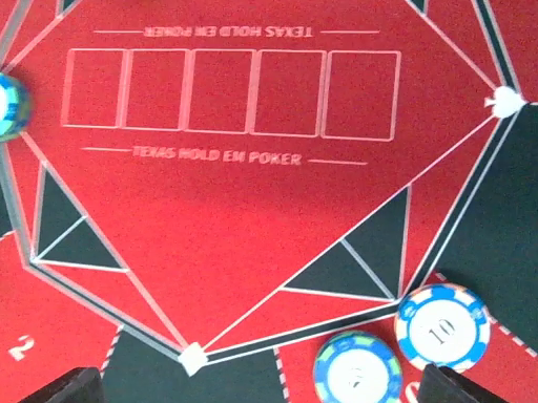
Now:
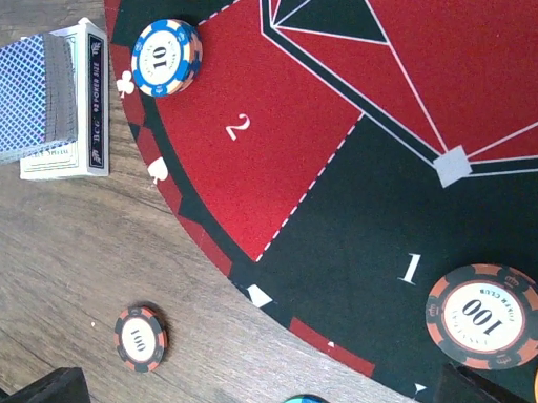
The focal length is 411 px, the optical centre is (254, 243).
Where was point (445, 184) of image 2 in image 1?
[190, 373]
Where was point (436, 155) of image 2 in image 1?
[179, 352]
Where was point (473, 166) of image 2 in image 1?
[208, 356]
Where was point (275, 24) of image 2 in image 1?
[35, 259]
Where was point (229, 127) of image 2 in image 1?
[14, 349]
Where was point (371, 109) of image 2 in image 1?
[125, 322]
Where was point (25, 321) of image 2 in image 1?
out of view
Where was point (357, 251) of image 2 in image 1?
out of view
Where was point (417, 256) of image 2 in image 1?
out of view
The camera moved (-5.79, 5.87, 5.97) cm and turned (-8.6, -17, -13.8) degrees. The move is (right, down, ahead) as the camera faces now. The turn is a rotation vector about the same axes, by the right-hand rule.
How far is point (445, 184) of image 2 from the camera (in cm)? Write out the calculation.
In image 1: (190, 373)
Lens distortion: small
With the camera's turn undone = (190, 373) rotated by (8.6, 17, 13.8) degrees = (291, 303)
Disparity in x = 291 - 445 = -154 px
Pixels from centre = 291 - 254 = 37 px
Depth = (focal length * move right - pixels from centre * move ahead) / disparity = (411 * (-5.79) - 37 * 5.97) / (-154) = (-2379.69 - 220.89) / (-154) = -2600.58 / (-154) = 16.9 cm
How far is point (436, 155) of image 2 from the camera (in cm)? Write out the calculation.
In image 1: (179, 352)
Lens distortion: small
With the camera's turn undone = (179, 352) rotated by (8.6, 17, 13.8) degrees = (286, 281)
Disparity in x = 286 - 436 = -150 px
Pixels from centre = 286 - 254 = 32 px
Depth = (focal length * move right - pixels from centre * move ahead) / disparity = (411 * (-5.79) - 32 * 5.97) / (-150) = (-2379.69 - 191.04) / (-150) = -2570.73 / (-150) = 17.1 cm
